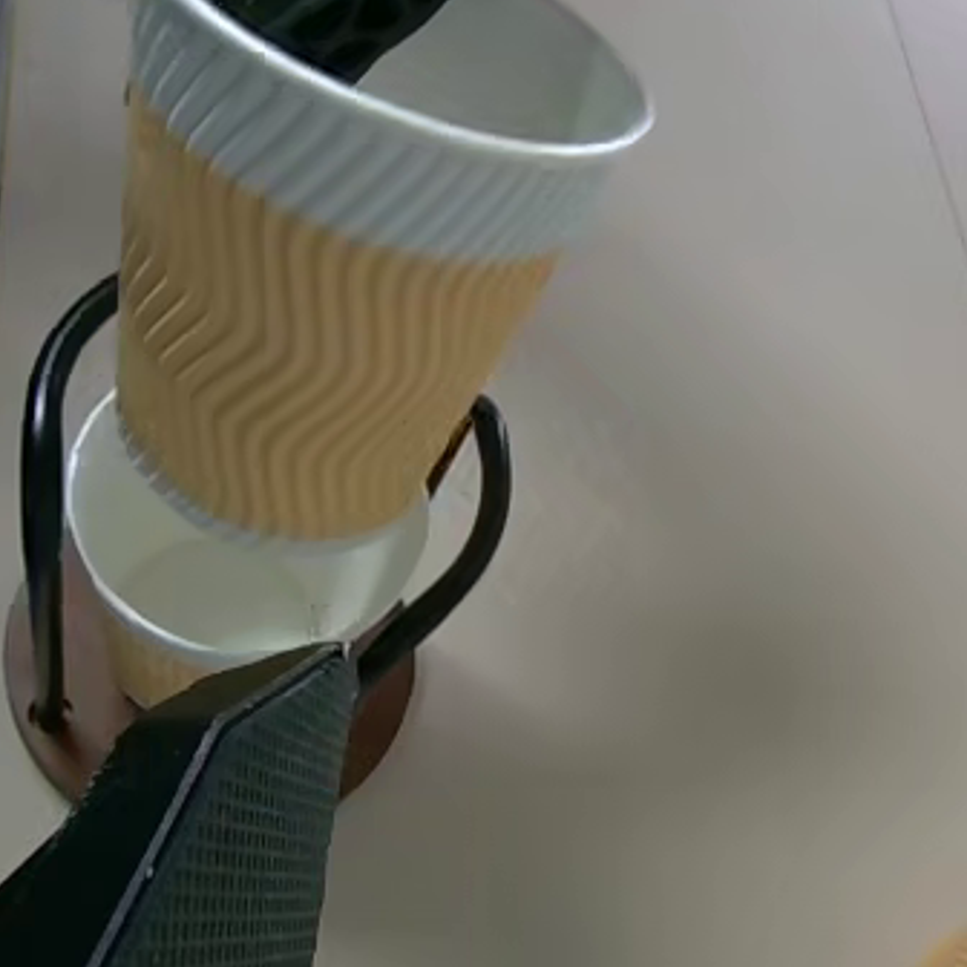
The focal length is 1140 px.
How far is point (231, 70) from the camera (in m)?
0.14
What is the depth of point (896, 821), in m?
0.39
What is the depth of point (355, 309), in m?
0.16
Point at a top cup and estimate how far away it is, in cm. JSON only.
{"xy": [341, 248], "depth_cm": 15.3}
